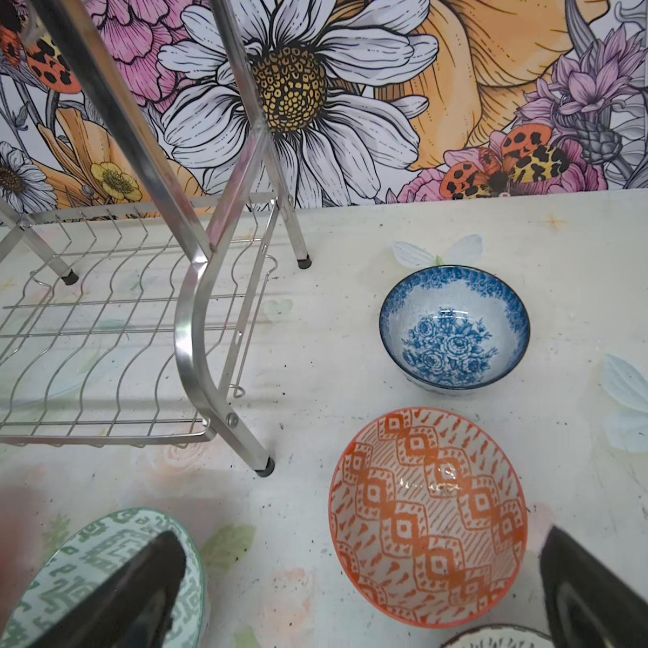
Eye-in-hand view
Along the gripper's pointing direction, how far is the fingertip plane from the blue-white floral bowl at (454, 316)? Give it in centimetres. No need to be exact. about 26 cm
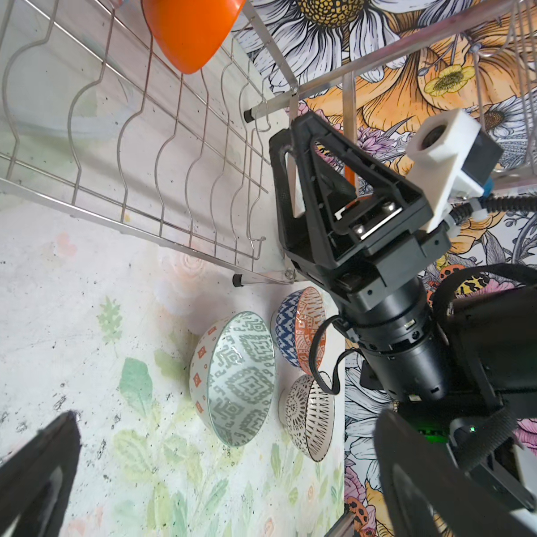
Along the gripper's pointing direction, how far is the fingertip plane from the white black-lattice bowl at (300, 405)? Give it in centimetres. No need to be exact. about 22 cm
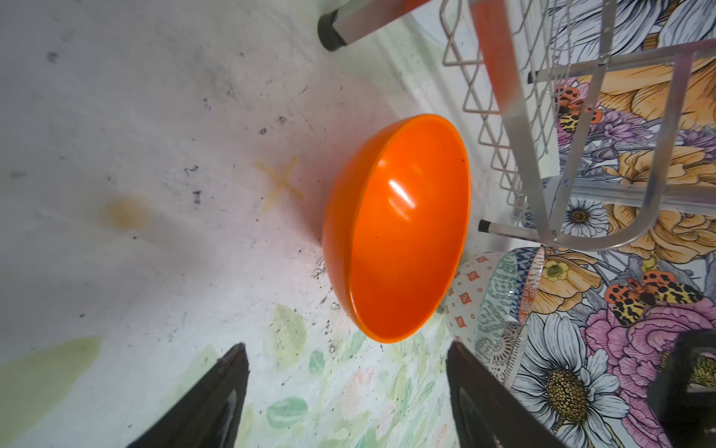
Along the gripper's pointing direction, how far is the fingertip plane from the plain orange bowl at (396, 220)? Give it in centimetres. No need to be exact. about 10 cm
